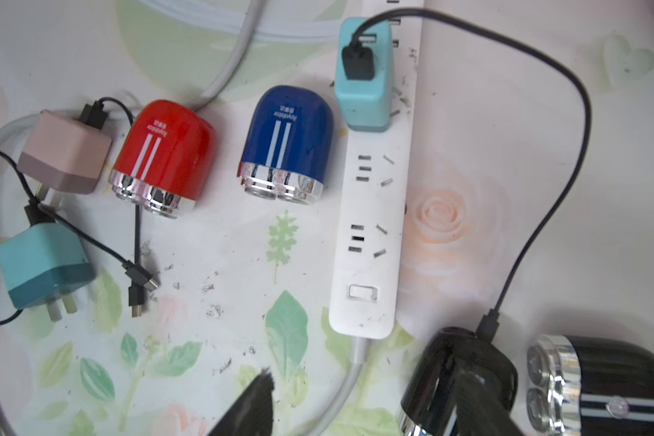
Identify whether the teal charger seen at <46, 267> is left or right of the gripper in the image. left
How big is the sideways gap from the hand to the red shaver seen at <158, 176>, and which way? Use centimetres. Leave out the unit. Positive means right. -13.6
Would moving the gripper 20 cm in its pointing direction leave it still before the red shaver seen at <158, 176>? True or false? False
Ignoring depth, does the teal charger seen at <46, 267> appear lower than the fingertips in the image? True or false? False
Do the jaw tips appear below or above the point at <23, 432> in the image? Above
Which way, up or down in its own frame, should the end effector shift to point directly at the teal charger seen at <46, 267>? down
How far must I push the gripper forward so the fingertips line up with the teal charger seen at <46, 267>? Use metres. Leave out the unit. 0.107
